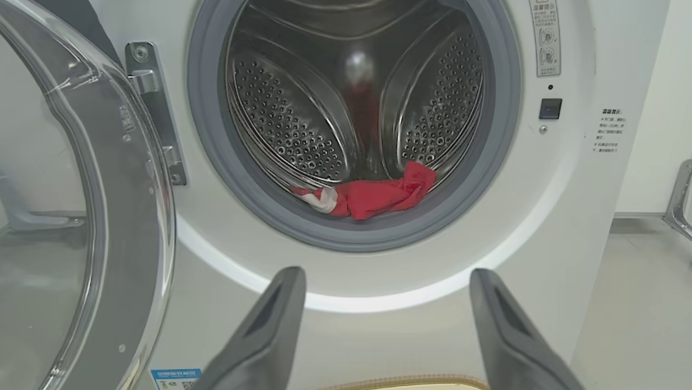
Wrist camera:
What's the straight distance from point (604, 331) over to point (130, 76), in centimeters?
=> 84.2 centimeters.
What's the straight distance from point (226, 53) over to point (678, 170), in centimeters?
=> 113.0 centimeters.
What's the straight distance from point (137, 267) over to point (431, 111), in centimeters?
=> 31.6 centimeters.
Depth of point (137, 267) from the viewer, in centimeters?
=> 29.9 centimeters.
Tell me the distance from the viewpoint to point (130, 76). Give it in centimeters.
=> 39.3 centimeters.
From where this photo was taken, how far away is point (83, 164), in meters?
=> 0.302 meters.
